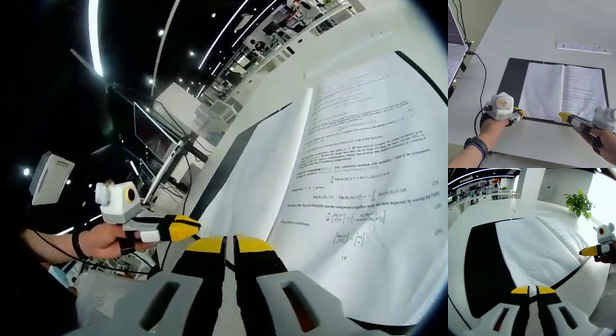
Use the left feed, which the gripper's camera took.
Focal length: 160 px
Checking the printed page near x=361, y=166 against the surface at x=204, y=128, the one with less depth is the printed page near x=361, y=166.
The scene depth at the surface at x=209, y=184 is 40.6 centimeters.
Comparing the surface at x=185, y=281 and the surface at x=290, y=40, the smaller distance from the camera belongs to the surface at x=185, y=281.
From the viewpoint of this photo, the surface at x=324, y=180 is 11.3 centimeters away.
In the real scene, the surface at x=209, y=184 and the printed page near x=361, y=166 are separated by 35.3 centimeters, point to point.
The distance from the camera to the surface at x=240, y=116 comes out to 67.4 centimeters.
